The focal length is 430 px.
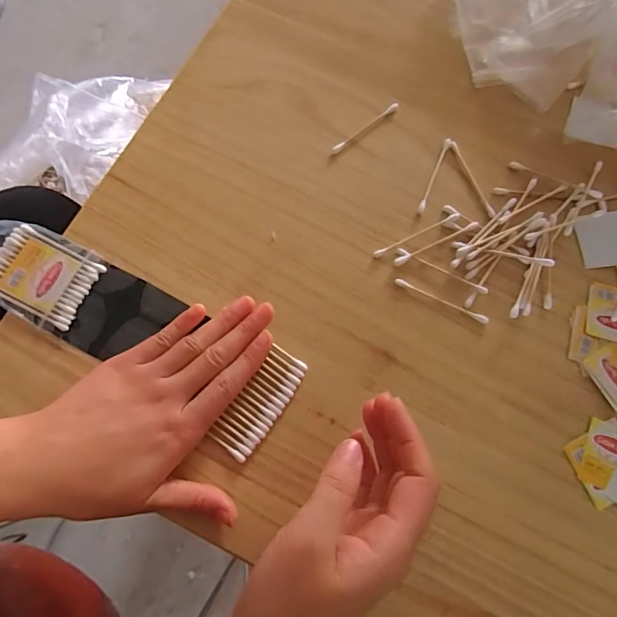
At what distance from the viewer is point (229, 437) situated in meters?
0.280

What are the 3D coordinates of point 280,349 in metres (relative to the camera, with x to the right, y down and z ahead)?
(-0.019, 0.028, 0.296)

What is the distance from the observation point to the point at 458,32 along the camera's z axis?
0.368 metres

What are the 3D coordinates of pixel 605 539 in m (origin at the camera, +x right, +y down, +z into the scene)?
(0.186, 0.145, 0.269)

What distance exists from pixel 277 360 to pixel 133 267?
0.411ft

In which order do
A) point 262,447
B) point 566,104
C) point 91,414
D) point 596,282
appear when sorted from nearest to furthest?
point 91,414, point 262,447, point 596,282, point 566,104

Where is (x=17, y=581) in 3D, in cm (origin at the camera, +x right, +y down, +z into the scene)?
(-22.3, 20.9, 32.9)

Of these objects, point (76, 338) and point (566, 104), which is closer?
point (76, 338)

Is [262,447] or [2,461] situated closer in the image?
[2,461]

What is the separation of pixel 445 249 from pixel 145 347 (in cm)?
22.2

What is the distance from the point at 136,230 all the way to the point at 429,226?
21.8 cm

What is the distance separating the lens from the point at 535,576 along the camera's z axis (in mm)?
263

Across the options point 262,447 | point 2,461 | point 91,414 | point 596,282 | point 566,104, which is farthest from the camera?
point 566,104

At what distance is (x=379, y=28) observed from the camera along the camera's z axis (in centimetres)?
36.3

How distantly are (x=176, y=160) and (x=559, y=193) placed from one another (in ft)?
0.973

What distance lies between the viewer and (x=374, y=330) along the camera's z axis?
30.2 cm

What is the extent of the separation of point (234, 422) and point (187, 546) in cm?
56.8

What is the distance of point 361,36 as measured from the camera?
35.8 centimetres

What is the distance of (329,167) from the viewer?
0.335 meters

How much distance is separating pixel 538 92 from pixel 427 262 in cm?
18.2

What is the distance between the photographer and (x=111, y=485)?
9.43 inches

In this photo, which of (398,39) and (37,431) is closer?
(37,431)

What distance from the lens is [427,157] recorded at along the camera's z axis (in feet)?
1.112
